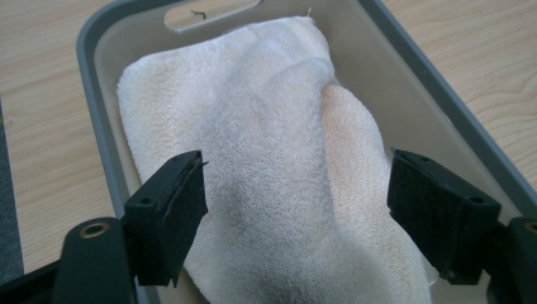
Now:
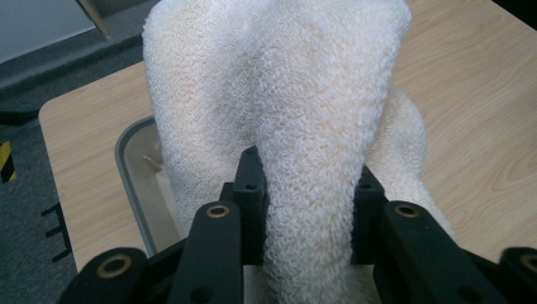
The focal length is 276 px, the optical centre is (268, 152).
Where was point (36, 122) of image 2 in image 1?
hidden
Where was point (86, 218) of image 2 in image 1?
[42, 160]
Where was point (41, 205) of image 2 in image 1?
hidden
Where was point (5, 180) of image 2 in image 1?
out of view
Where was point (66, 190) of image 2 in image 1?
[16, 118]
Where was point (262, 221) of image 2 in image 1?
moved
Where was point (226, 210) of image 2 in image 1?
on the gripper
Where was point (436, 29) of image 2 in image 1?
out of view
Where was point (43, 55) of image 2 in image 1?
out of view
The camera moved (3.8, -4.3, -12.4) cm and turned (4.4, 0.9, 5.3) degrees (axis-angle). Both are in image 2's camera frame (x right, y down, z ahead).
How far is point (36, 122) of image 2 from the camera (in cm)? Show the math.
Same point in image 1: hidden, so can't triangulate
Depth by eye ~ 114.2 cm
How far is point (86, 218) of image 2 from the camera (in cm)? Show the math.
Same point in image 1: (42, 160)
Lens distortion: small
With the camera's turn undone = (42, 160) rotated by (-4.4, -0.9, -5.3) degrees = (36, 203)
Disparity in x = 36 - 86 = -50 px
Pixels from centre = 36 - 268 = -232 px
Depth = (focal length * move right - pixels from centre * move ahead) / disparity = (276 * 3.8 - (-232) * (-12.4)) / (-50) = (1048.8 - 2876.8) / (-50) = -1828 / (-50) = 36.6 cm
